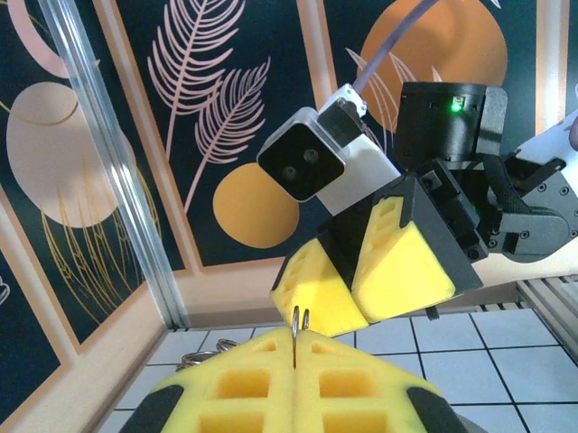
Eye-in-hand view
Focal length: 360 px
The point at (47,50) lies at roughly 604 mm from the camera.
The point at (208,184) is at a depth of 718 mm.
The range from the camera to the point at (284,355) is 76 mm.
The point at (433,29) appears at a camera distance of 559 mm.
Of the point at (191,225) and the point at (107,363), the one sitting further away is the point at (191,225).
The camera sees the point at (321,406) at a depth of 59 mm.
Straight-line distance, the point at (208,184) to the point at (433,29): 479 mm.
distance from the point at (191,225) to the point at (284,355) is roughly 713 mm
